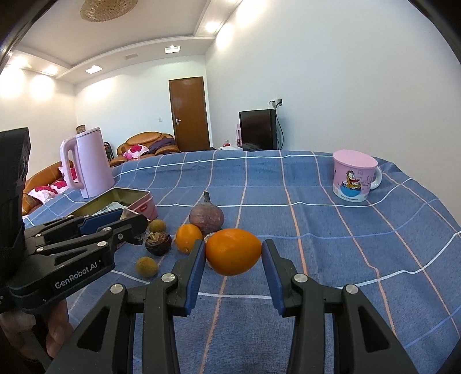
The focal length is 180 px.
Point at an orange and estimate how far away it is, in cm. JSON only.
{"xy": [232, 251], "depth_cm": 11.0}
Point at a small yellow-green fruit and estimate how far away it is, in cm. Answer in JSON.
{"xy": [146, 266], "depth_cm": 17.5}
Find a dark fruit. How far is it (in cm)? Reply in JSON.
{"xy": [207, 216], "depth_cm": 23.5}
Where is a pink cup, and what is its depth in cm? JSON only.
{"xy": [356, 168], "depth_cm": 26.5}
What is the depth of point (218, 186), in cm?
41.2
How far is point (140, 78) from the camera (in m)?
3.13
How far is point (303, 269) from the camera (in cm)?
17.4
